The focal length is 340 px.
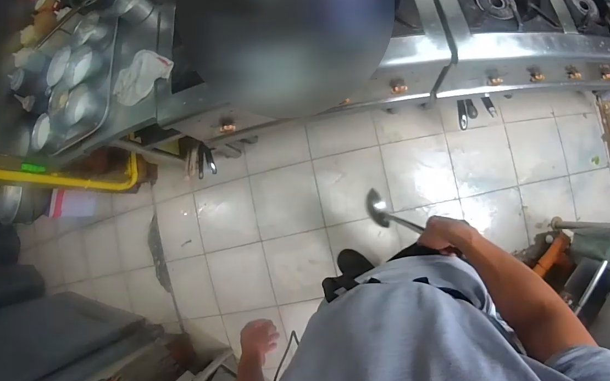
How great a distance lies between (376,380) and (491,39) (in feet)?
2.711

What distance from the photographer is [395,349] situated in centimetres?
30.2

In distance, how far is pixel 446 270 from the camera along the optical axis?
55.8 cm

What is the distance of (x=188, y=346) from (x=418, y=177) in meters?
1.358

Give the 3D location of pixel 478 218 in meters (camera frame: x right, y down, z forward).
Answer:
(0.766, 0.115, 1.362)

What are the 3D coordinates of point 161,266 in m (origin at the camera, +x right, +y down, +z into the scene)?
(-0.762, 0.371, 1.626)

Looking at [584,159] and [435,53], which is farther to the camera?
[584,159]

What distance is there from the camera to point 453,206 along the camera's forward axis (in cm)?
138.8

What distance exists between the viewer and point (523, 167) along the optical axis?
132.6 cm

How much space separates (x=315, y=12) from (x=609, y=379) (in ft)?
3.022

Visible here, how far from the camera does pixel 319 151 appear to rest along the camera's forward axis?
1.497 meters

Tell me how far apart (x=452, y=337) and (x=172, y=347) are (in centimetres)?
147.1

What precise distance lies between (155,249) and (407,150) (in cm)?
134.3

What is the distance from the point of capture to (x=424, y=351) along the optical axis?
0.278 m

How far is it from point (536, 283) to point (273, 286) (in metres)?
1.263

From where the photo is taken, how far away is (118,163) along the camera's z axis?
138.7 centimetres

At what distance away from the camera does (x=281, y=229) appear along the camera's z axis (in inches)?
59.89

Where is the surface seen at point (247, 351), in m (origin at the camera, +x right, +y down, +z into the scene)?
(-0.129, 0.321, 0.629)

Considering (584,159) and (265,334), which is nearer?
(265,334)

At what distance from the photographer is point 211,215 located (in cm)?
159.5
